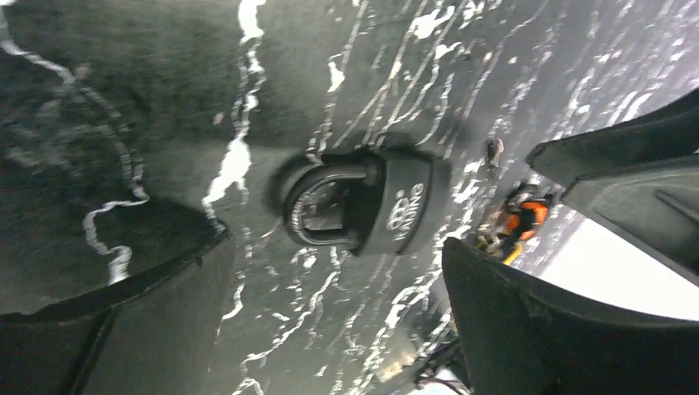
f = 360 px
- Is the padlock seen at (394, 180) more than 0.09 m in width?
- Nope.
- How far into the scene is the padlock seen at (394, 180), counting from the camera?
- Roughly 0.16 m.
